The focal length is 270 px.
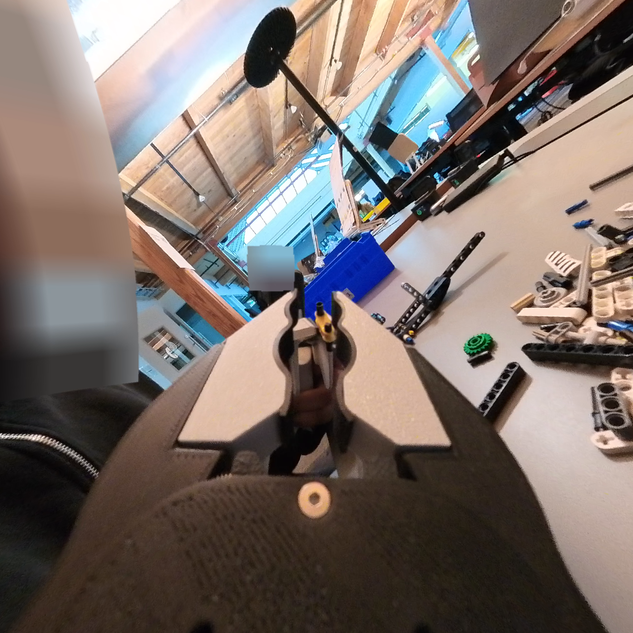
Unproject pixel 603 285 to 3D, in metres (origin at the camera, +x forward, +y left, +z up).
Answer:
(0.155, -0.167, 0.018)

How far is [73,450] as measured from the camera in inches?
7.87

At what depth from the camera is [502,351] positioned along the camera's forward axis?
0.615ft

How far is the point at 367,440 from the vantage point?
69mm

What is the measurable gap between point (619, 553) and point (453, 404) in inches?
3.23

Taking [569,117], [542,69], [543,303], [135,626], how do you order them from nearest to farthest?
[135,626]
[543,303]
[569,117]
[542,69]

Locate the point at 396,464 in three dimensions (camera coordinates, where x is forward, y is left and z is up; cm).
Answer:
(6.3, -1.9, -3.5)

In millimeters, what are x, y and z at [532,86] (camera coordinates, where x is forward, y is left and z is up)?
(1538, -1254, 1330)

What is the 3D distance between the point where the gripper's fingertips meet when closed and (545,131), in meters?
0.703

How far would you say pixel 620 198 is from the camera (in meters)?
0.216

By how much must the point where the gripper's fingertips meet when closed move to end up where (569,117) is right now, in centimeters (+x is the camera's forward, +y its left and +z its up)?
(33.6, -46.6, 35.1)

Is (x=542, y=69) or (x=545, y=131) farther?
(x=542, y=69)

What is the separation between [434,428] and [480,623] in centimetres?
3.4

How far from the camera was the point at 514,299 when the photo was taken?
220mm

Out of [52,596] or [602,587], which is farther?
[602,587]

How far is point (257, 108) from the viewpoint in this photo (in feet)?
14.543

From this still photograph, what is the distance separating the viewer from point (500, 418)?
15.1 cm

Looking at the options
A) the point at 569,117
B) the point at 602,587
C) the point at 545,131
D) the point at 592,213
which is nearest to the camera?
the point at 602,587

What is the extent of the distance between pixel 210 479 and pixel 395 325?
1.015 feet

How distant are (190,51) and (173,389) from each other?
3.034 metres

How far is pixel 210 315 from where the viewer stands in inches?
77.74

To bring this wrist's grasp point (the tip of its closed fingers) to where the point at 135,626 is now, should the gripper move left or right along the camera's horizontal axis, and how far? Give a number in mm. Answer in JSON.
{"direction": "left", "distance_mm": 25}

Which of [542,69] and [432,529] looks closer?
[432,529]

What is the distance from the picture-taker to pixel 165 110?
6.939 ft

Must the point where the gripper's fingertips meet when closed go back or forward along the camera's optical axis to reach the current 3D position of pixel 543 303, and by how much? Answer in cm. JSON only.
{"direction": "forward", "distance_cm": 3.4}

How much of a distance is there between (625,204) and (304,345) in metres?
0.289

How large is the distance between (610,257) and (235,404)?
0.790 feet
